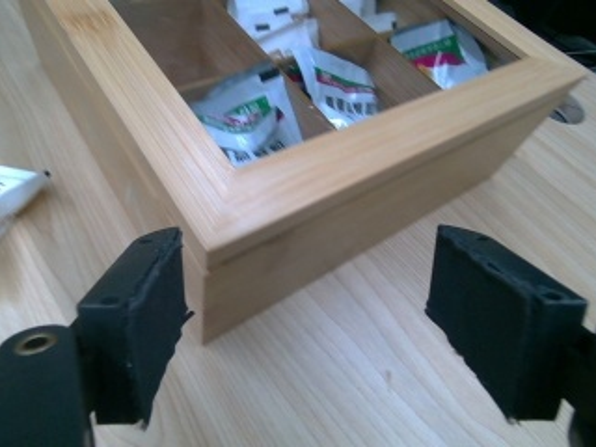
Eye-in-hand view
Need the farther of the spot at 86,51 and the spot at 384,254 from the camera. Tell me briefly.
Probably the spot at 384,254.
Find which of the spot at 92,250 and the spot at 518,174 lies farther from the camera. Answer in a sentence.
The spot at 518,174 lies farther out.
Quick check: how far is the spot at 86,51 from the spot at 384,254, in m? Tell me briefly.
About 0.180 metres apart.
